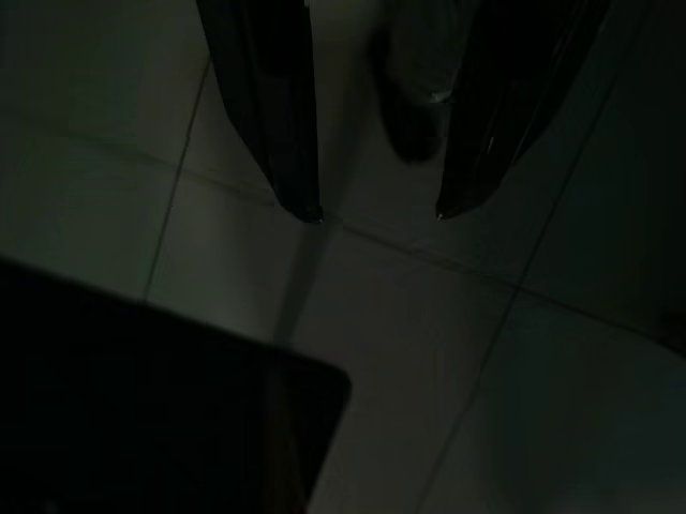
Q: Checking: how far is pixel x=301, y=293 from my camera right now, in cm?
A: Roughly 70.1cm
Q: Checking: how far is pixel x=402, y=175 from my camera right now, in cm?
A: Roughly 64.7cm
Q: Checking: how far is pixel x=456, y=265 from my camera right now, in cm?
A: Roughly 68.3cm
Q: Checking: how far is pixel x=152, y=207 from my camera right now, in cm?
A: Roughly 67.8cm
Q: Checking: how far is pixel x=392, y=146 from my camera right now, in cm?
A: Roughly 63.6cm
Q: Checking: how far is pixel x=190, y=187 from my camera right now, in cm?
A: Roughly 66.9cm
